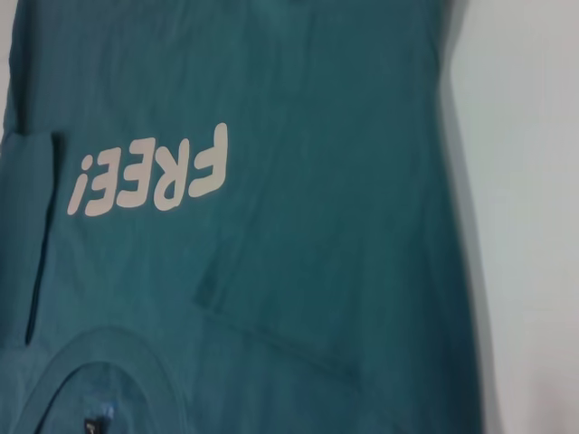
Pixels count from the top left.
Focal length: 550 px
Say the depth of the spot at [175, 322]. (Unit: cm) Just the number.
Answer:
33.9
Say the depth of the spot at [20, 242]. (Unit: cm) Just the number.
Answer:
48.7
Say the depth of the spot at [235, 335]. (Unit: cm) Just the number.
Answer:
30.6
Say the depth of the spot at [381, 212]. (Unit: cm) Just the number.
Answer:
26.9
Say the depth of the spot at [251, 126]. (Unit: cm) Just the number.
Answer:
34.4
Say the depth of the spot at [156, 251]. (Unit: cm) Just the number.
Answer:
37.0
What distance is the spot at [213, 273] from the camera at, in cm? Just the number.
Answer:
33.0
